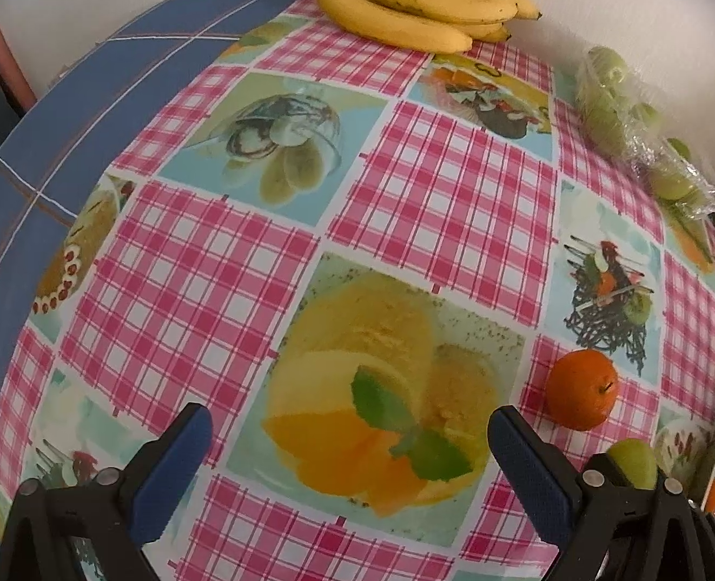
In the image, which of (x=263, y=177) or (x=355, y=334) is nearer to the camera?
(x=355, y=334)

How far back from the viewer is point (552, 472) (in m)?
0.066

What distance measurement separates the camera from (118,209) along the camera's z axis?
0.163m

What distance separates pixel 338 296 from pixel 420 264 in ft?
0.143

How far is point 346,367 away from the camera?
0.144 m

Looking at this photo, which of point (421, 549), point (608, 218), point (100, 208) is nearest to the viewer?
point (421, 549)

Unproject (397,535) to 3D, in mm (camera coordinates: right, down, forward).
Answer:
(19, 109, 118)

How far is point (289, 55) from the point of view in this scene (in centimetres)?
22.0

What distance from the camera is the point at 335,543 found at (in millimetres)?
115

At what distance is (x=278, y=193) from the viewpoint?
0.171 m

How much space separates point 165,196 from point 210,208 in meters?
0.034

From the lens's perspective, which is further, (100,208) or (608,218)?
(608,218)

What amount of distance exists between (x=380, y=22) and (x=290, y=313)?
0.837 feet

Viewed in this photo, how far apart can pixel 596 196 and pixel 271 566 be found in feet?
0.985

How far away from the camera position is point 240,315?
14.8cm

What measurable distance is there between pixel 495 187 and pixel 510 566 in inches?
8.41

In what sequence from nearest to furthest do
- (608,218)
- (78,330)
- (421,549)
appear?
(421,549) < (78,330) < (608,218)

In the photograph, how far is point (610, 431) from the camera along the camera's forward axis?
0.454 ft

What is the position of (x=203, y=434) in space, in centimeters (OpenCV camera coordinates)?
(-5.0, 4.6, 9.3)

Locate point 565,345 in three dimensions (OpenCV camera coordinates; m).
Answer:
(0.114, 0.029, 0.154)

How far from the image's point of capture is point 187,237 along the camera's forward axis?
159mm

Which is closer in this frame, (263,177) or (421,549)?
(421,549)

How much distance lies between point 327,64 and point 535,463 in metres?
0.276
